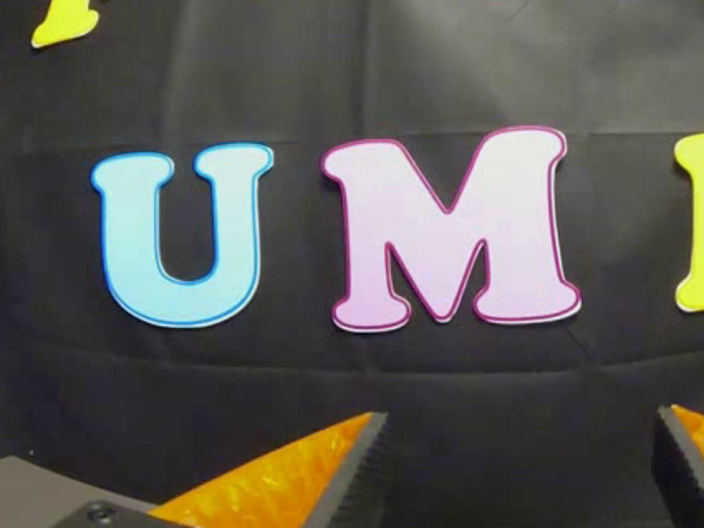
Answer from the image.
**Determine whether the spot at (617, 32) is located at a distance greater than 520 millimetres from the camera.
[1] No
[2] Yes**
[2]

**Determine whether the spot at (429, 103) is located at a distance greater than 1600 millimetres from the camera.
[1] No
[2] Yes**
[1]

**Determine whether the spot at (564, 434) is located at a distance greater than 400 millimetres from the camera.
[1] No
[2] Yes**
[2]

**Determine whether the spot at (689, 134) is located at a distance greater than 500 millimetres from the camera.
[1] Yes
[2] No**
[1]

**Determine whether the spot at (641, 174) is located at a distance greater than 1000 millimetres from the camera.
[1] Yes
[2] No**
[2]

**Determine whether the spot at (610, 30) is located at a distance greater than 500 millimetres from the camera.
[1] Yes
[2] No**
[1]

